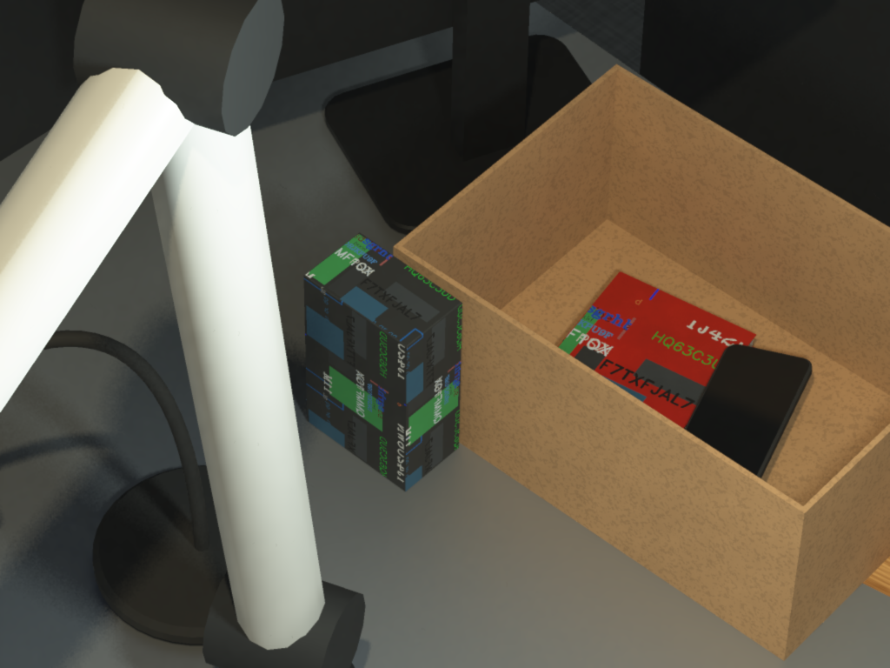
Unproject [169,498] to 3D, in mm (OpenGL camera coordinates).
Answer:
(-206, -123, -2673)

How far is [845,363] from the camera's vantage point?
2785 mm

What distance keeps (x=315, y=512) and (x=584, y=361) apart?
0.247 m

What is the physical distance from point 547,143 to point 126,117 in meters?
0.871

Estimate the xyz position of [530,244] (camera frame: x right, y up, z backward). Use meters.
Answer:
(0.067, 0.070, -2.807)

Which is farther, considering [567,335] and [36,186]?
[567,335]

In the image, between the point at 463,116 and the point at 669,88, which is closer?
the point at 463,116

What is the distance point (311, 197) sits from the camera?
9.541 feet

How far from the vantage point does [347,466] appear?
2.719 m

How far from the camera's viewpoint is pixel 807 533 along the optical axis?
8.208ft

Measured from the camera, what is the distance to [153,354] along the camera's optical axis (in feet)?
9.162

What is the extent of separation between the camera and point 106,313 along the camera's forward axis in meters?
2.821

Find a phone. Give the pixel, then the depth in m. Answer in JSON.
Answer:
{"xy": [749, 404], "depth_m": 2.722}

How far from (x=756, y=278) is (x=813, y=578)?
325 mm

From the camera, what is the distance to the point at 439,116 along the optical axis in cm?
295.8

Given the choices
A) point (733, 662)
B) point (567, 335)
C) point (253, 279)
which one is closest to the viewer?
point (253, 279)

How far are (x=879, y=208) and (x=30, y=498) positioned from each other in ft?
3.624

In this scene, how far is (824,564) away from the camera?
2.563m
